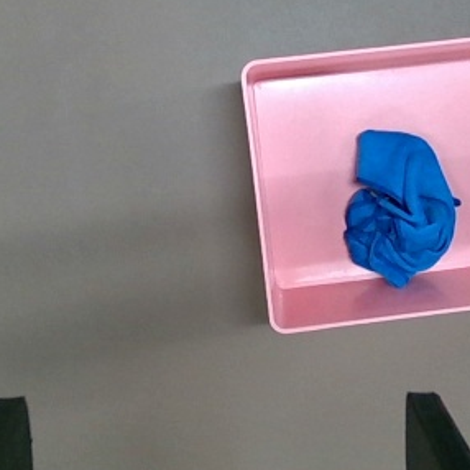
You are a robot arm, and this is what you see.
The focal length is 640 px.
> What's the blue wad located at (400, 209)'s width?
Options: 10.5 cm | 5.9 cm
10.5 cm
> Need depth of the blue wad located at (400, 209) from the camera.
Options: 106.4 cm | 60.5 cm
60.5 cm
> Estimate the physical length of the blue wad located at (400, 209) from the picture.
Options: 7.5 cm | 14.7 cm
14.7 cm
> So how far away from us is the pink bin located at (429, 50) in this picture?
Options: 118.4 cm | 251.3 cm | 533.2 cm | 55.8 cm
55.8 cm
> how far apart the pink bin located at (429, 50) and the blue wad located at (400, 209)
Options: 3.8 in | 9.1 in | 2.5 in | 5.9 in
5.9 in
